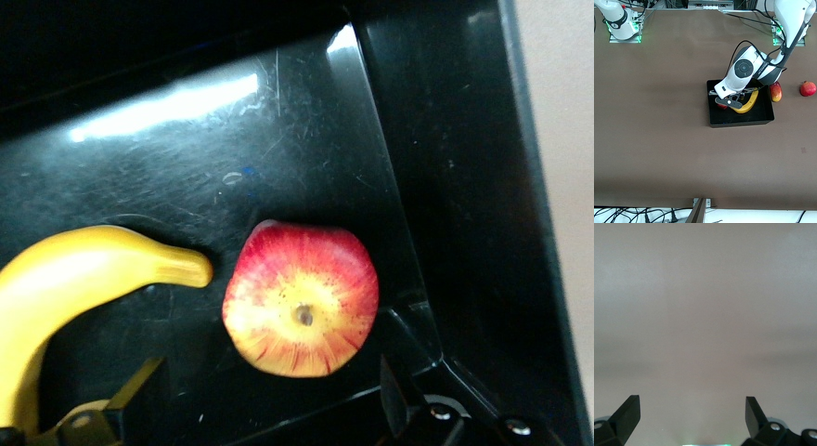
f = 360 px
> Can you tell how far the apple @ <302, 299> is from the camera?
roughly 14.2 centimeters
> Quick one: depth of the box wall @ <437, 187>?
roughly 16.0 centimeters
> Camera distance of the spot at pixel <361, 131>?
roughly 19.5 centimeters
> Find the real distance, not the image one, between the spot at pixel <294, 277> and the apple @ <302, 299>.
roughly 1.0 centimeters
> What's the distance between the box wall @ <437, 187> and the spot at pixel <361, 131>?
roughly 5.6 centimeters
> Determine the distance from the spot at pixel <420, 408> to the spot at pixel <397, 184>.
roughly 12.4 centimeters
